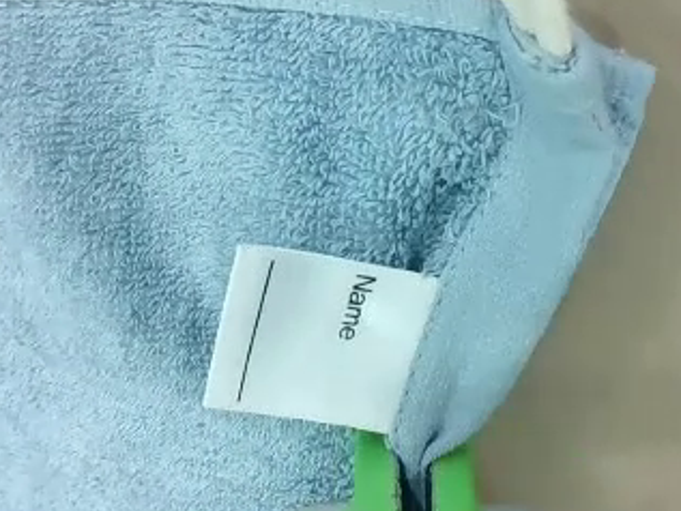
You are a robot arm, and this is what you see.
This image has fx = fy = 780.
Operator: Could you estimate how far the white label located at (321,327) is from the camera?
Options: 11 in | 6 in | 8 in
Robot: 6 in
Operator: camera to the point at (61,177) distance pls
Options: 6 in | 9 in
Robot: 6 in
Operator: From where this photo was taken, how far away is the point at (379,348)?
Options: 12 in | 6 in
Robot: 6 in
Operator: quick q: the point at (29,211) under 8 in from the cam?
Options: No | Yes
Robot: Yes
